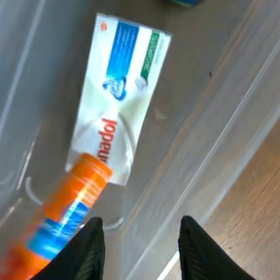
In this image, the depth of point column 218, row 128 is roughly 0.225 meters.
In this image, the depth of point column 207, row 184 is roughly 0.242 meters.
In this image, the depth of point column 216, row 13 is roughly 0.194 meters.
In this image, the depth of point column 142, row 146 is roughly 0.232 meters.
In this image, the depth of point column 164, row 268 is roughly 0.277 meters.
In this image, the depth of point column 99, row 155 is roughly 0.200 meters.
